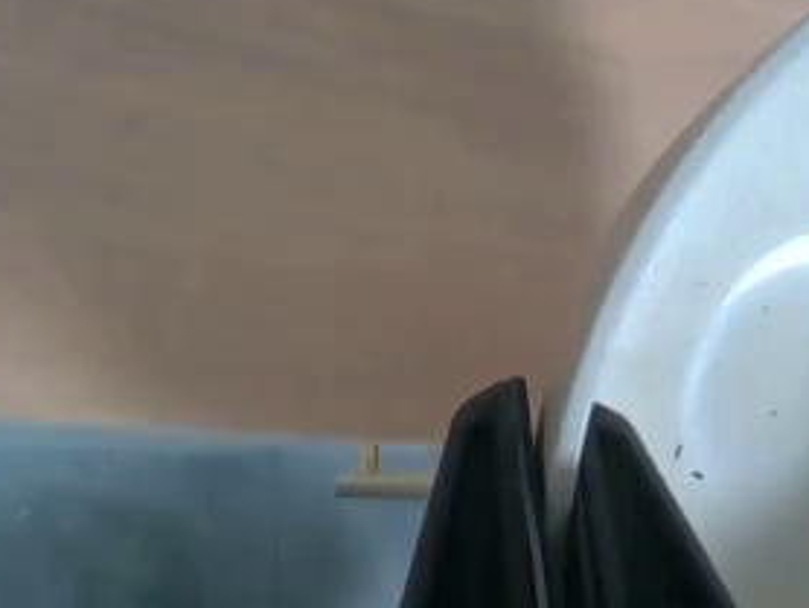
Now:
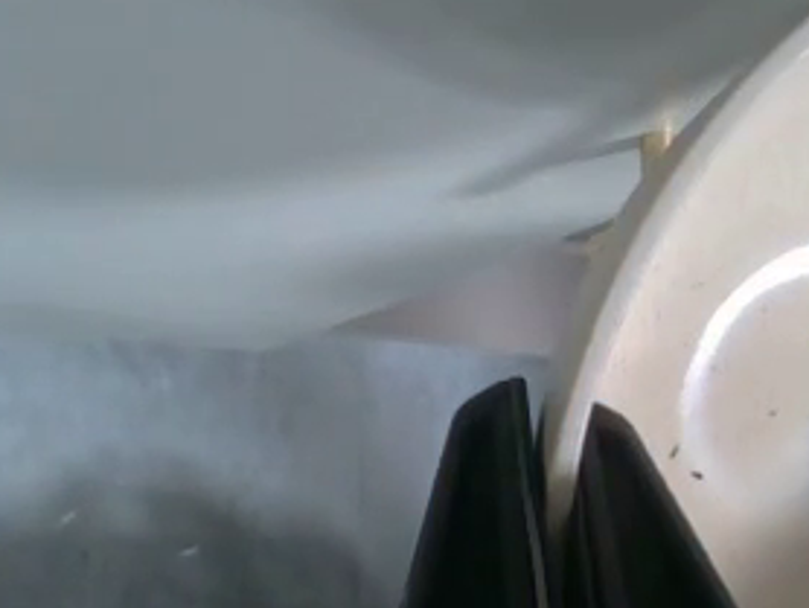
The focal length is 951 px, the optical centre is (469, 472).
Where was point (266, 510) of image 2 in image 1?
[189, 513]
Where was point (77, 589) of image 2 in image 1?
[27, 577]
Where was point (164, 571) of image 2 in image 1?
[101, 563]
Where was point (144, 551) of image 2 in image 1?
[84, 546]
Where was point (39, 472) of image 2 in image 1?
out of view
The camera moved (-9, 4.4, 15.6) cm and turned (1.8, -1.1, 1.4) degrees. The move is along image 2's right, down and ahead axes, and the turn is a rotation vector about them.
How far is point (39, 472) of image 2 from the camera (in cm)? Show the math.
Match in image 1: out of view, so can't triangulate
Estimated depth ≈ 69.6 cm
